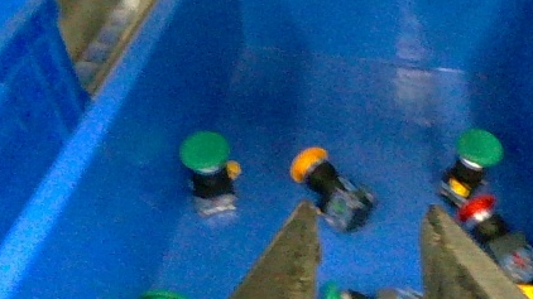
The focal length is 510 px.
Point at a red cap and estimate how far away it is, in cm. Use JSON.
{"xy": [480, 205], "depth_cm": 44.2}
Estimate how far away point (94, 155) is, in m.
0.283
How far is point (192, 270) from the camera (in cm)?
40.0
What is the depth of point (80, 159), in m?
0.276
